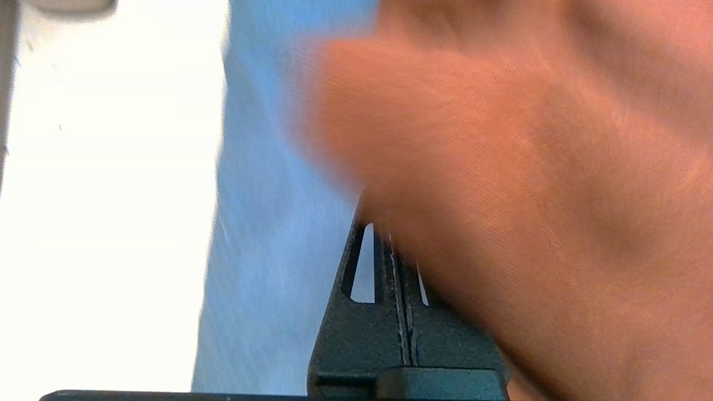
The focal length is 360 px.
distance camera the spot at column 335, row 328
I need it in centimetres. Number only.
7.6
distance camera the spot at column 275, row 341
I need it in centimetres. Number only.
16.2
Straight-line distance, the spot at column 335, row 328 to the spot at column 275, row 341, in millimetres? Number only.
98
